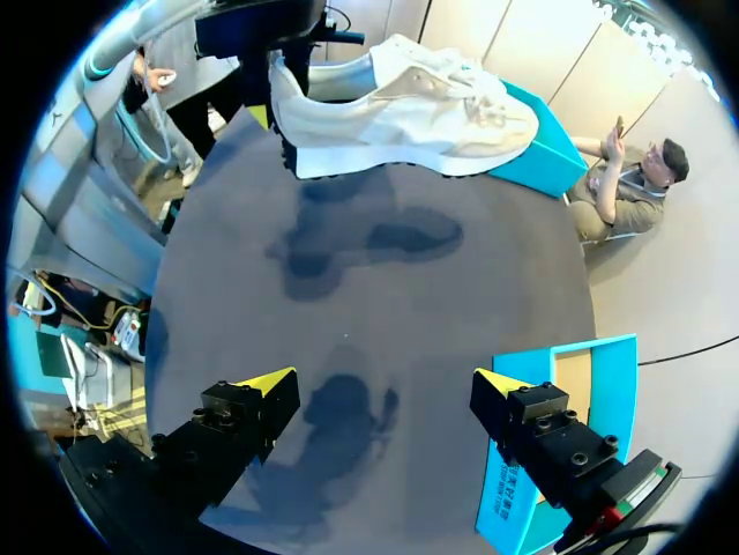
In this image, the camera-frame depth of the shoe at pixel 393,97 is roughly 15 cm.
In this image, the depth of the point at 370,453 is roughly 30 cm.
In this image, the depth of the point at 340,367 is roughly 34 cm.
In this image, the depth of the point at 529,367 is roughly 28 cm.
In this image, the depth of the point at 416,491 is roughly 29 cm.
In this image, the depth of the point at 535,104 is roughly 54 cm.
